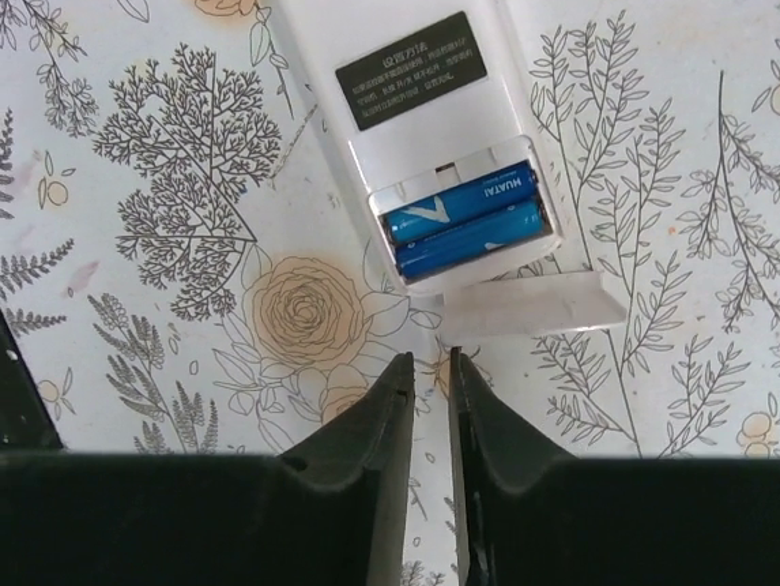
### Let me know if the blue battery @ [470, 201] or the dark label is nearer to the fingertips.
The blue battery is nearer.

